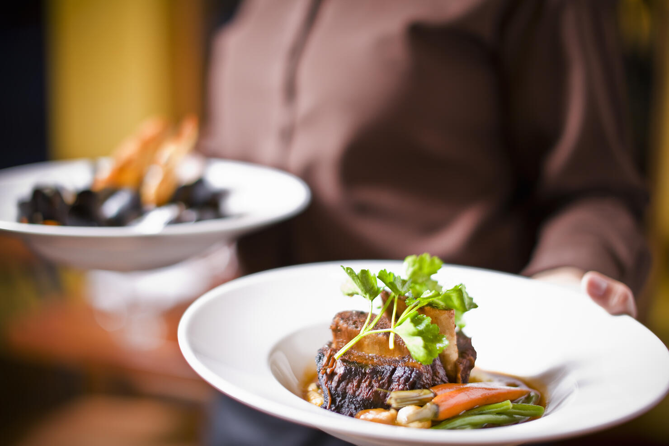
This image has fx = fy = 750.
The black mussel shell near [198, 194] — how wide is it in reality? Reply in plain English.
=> Probably around 2.8cm.
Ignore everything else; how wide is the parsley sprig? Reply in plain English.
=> 7.4cm wide.
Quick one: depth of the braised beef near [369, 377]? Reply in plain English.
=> I'd estimate 40.9cm.
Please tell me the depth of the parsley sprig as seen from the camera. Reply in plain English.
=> Looks like 42.0cm.
